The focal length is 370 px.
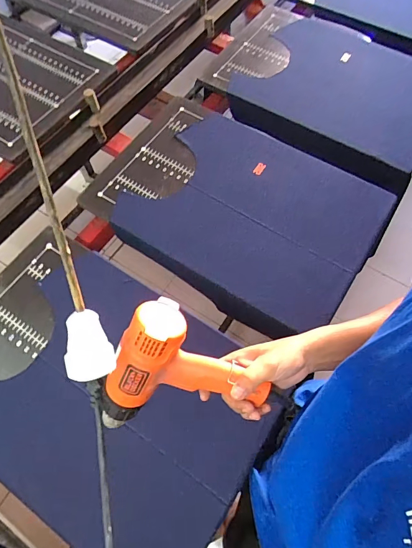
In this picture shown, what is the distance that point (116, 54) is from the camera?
1.107 m

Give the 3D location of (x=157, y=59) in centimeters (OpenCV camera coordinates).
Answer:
(-13.3, -59.1, 101.5)

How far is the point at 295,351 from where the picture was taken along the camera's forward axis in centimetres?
45.7

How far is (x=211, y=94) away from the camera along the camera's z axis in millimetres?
971

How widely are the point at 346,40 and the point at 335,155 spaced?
40.8 centimetres

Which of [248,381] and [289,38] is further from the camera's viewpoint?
[289,38]

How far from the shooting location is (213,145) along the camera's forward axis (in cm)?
90.4

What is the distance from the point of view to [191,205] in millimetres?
825

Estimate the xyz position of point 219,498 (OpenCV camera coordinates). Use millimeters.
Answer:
(21, 352, 575)

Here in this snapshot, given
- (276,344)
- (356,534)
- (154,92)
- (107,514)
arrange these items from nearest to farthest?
(356,534) < (107,514) < (276,344) < (154,92)

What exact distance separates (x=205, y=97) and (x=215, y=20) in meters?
0.265

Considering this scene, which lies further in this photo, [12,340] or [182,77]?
[182,77]

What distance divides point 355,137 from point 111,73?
701 millimetres

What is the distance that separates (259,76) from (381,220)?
0.532 m

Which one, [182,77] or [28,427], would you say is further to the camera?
[182,77]

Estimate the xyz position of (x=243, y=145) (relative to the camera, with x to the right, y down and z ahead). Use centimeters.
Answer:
(9.3, -31.7, 90.7)

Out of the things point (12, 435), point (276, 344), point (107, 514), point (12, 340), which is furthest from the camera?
point (12, 340)

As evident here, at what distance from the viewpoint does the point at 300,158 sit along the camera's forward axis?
35.23 inches

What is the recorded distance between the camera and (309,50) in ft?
3.423

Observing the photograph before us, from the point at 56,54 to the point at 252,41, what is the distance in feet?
1.871

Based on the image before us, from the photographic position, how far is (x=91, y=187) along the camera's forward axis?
86.0 centimetres

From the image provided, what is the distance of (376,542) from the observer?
10.33 inches

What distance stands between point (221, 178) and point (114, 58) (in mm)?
593
